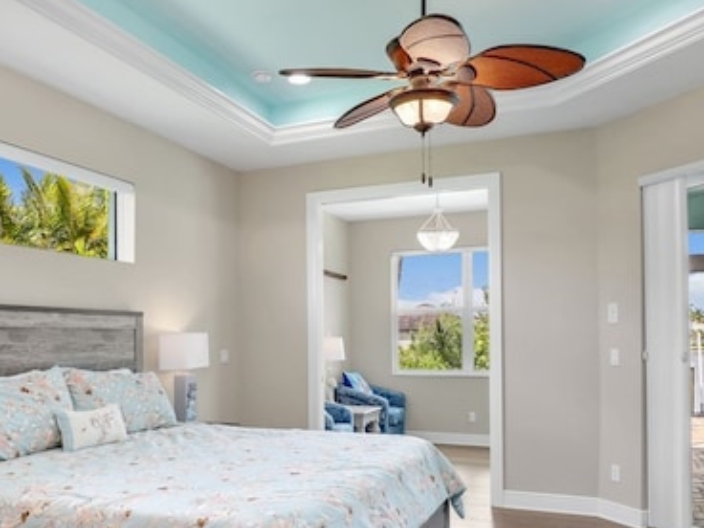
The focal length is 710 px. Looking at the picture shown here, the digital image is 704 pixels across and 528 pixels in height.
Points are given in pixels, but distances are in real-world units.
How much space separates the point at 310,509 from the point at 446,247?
16.7ft

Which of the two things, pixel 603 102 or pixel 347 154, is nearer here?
pixel 603 102

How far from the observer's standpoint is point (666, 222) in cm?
478

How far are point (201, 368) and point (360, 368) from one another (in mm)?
3797

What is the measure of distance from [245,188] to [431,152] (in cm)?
160

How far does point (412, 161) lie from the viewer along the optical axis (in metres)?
5.70

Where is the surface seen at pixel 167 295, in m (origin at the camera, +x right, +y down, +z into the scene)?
(-1.33, 0.23, 4.97)

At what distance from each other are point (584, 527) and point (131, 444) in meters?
3.03

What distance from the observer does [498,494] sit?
17.2ft

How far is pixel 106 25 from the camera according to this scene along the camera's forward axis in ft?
11.2

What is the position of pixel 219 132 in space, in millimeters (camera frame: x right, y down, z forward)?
(-936, -910, 4956)

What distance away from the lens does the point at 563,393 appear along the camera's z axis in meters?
5.19

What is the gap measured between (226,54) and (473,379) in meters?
5.26

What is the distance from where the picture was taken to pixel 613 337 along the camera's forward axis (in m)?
5.04

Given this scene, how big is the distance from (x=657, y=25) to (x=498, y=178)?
5.24ft

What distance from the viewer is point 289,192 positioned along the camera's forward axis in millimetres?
5979

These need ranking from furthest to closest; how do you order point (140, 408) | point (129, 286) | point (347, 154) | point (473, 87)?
point (347, 154), point (129, 286), point (140, 408), point (473, 87)

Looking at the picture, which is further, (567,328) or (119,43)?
(567,328)

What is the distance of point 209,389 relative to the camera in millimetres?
5474

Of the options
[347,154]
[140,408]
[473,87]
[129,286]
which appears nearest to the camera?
[473,87]

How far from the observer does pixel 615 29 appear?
4292 mm

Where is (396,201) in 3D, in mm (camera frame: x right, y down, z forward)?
(458, -656, 7843)

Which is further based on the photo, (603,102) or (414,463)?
(603,102)
